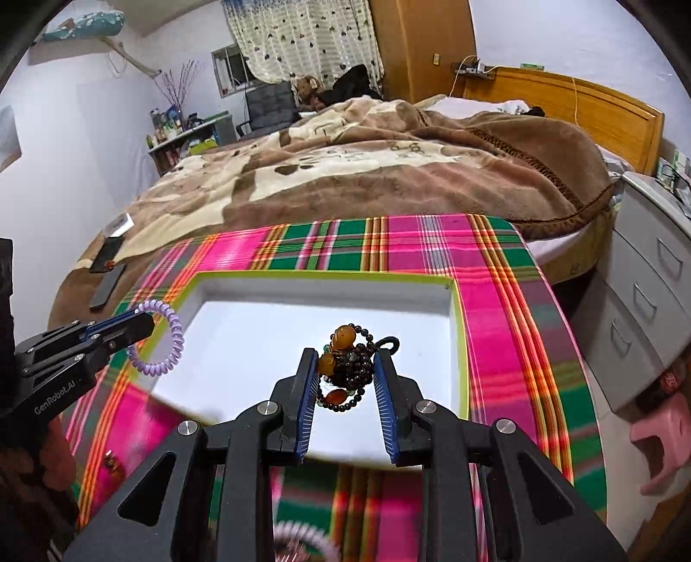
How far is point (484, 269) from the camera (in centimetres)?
25.9

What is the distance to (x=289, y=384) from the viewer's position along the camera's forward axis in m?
0.10

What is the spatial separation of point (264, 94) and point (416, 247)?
2.44 metres

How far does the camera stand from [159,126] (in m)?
1.71

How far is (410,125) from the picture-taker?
3.231ft

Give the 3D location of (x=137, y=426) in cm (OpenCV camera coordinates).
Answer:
(-20.2, 13.4, 17.5)

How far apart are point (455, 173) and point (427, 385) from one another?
573 mm

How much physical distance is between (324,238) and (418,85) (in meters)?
1.77

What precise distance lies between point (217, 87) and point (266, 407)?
9.450ft

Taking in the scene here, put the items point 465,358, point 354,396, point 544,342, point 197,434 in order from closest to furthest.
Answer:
point 197,434
point 354,396
point 465,358
point 544,342

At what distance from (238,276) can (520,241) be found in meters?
0.35

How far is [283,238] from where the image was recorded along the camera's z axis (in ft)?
1.17

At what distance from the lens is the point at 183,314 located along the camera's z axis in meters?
0.26

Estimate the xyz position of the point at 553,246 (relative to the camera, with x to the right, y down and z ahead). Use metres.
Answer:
(0.449, -0.093, 0.434)

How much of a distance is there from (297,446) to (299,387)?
27mm

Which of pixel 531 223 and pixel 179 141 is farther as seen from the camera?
pixel 179 141

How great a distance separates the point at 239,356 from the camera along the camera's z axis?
0.23 metres

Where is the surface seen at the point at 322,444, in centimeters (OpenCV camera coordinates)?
(-1.5, 10.7, 16.2)

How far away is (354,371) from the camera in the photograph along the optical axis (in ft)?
0.38

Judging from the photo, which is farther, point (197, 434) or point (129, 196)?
point (129, 196)

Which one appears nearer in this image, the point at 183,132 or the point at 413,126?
the point at 413,126

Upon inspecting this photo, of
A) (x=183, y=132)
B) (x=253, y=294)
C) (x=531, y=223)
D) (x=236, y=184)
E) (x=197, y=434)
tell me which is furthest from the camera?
(x=183, y=132)

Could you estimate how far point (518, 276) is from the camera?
243 mm
